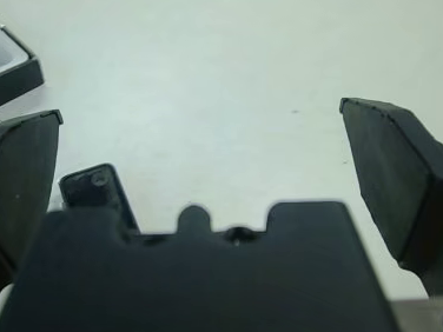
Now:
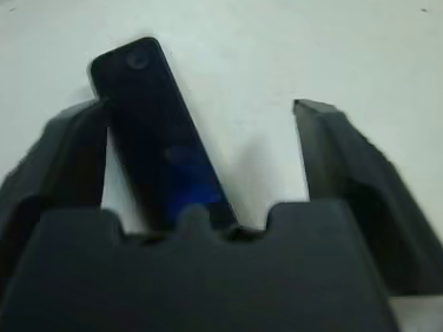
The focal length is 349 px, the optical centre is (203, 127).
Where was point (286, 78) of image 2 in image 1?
[201, 174]
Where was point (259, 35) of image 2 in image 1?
[180, 144]
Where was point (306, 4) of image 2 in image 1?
[213, 117]
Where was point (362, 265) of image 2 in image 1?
on the gripper
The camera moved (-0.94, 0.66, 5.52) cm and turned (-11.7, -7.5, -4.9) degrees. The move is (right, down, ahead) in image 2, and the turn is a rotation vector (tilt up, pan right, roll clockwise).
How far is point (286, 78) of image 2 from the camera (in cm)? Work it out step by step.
In image 1: (201, 174)
Lens distortion: small
Without the rotation = (201, 174) rotated by (11.7, 7.5, 4.9) degrees = (246, 104)
Disparity in x = 246 - 286 = -40 px
Pixels from centre = 246 - 203 = 43 px
Depth = (focal length * move right - pixels from centre * move ahead) / disparity = (349 * (-0.94) - 43 * 5.52) / (-40) = (-328.06 - 237.36) / (-40) = -565.42 / (-40) = 14.1 cm
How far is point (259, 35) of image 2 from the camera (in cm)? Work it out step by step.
In image 1: (180, 144)
Lens distortion: small
Without the rotation = (180, 144) rotated by (11.7, 7.5, 4.9) degrees = (228, 72)
Disparity in y = 72 - 35 = 37 px
Pixels from centre = 72 - 127 = -55 px
Depth = (focal length * move down - pixels from centre * move ahead) / disparity = (349 * 0.66 - (-55) * 5.52) / 37 = (230.34 - (-303.6)) / 37 = 533.94 / 37 = 14.4 cm
